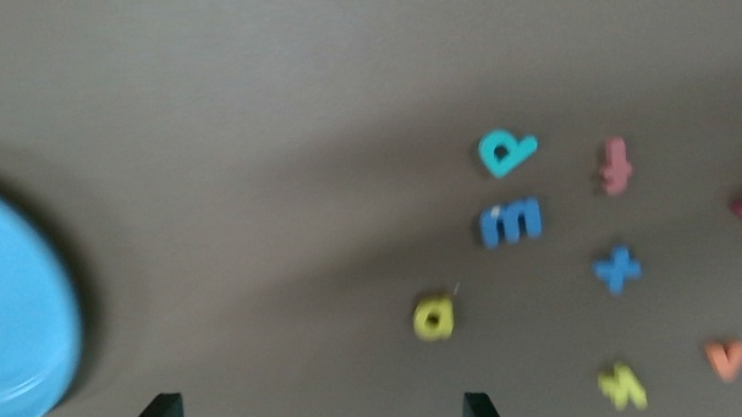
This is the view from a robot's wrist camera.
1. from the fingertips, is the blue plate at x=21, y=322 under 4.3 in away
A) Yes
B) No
B)
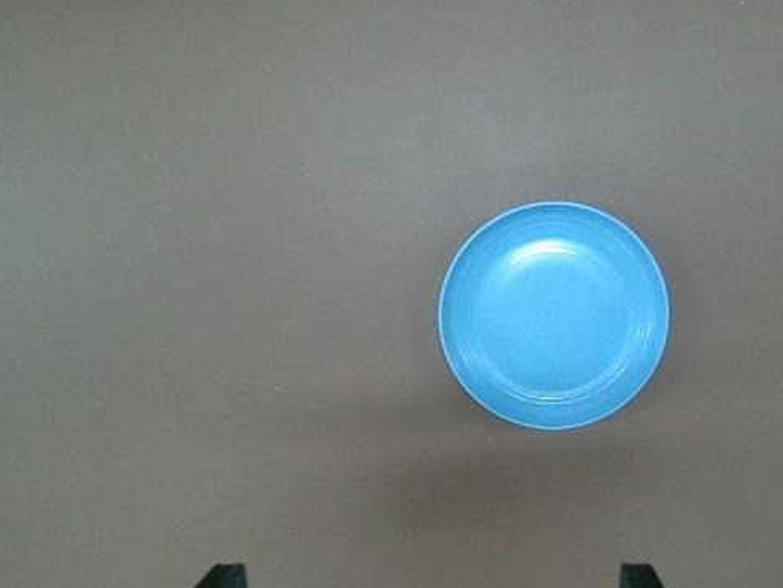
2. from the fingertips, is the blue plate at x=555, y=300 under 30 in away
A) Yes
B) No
A)
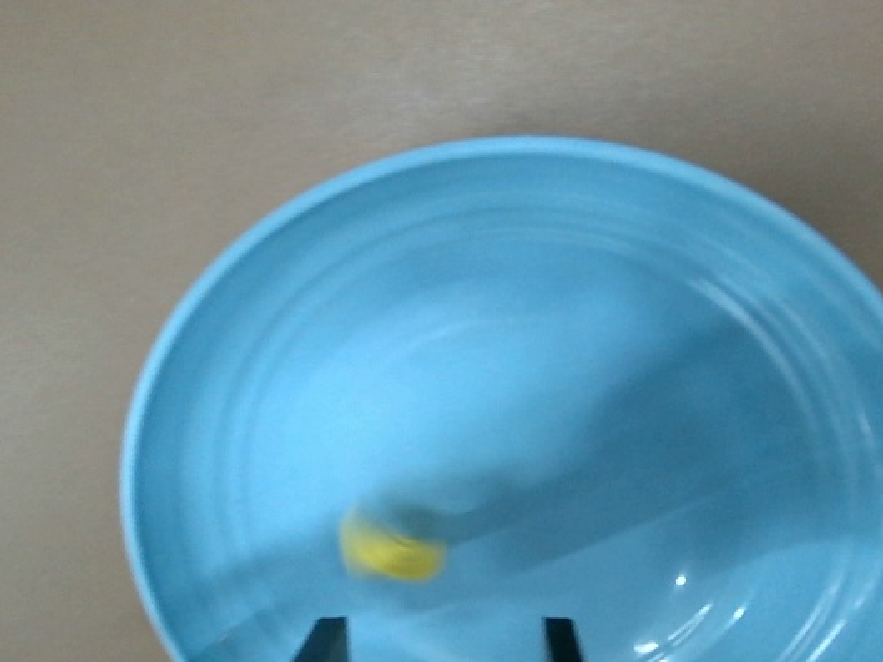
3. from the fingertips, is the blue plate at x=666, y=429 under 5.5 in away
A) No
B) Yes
B)
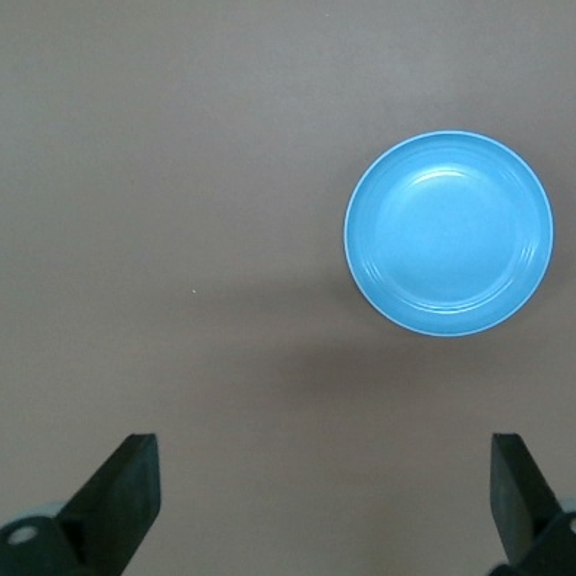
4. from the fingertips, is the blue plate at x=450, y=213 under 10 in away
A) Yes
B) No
B)
